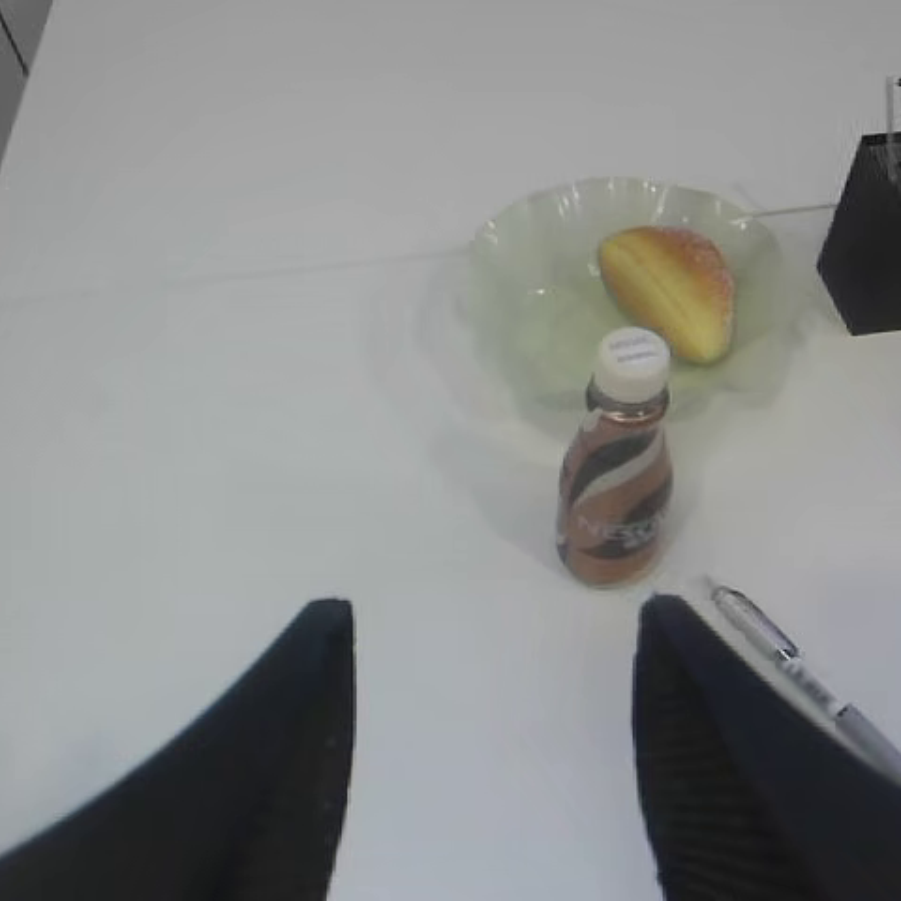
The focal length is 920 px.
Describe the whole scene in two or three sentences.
Two dark gripper fingers reach in from the bottom of the view over a white tabletop. Ahead of them stands a small brown bottle with a white cap, and behind it is a pale green, wavy-edged dish with a yellow and reddish wedge-shaped item in it. A pen lies at the lower right, and part of a black object shows at the right edge.
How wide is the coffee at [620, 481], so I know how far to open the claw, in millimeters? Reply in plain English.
My estimate is 48 millimetres.
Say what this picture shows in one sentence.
A gripper is held over a white table with a small Nescafé bottle, a pale green dish holding a yellow and reddish wedge-shaped item, a pen and a black object at the right edge.
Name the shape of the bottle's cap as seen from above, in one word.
Round
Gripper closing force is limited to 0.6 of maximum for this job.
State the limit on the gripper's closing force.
0.6 of maximum
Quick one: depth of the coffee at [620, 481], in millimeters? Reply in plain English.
Around 429 millimetres.
